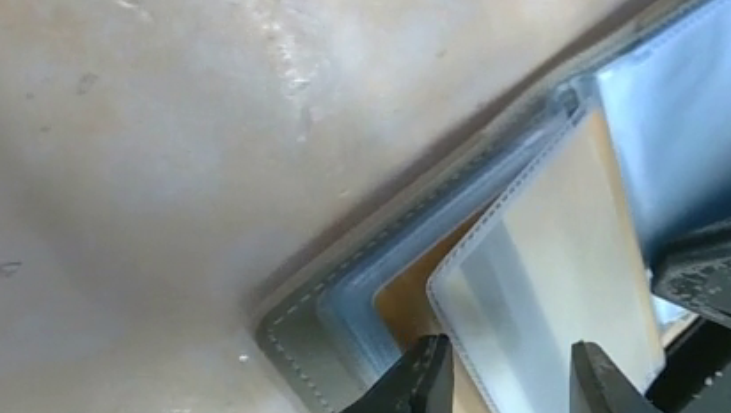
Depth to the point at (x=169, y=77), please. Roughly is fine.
About 12 centimetres.
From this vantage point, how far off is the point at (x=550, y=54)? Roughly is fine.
It's 16 centimetres away.
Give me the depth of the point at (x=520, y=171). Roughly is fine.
That's 15 centimetres.
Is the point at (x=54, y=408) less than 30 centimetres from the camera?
yes
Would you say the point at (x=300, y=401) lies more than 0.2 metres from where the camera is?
no
